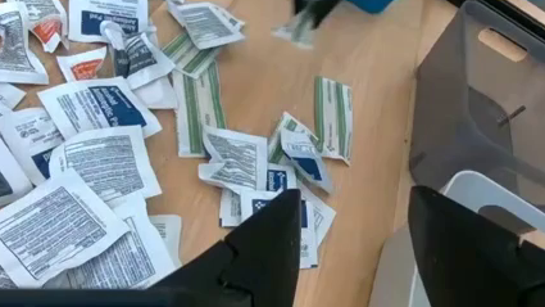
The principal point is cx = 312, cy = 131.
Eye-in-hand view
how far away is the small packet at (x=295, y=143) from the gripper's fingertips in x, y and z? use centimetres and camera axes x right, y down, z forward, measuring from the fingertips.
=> (-2.5, -1.1, 18.9)
